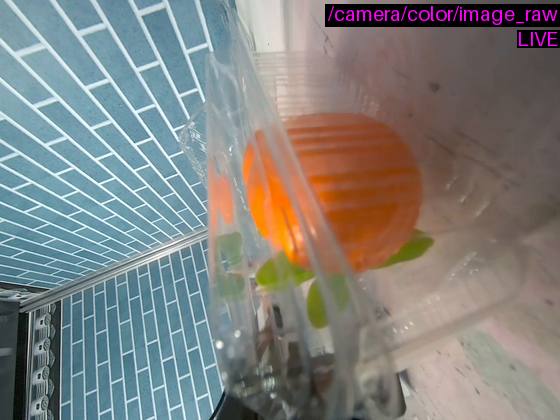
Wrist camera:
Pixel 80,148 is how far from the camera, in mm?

430

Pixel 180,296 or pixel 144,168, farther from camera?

pixel 180,296

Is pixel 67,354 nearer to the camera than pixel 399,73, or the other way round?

pixel 399,73

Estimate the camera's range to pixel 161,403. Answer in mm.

671

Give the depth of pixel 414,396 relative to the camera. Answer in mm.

201

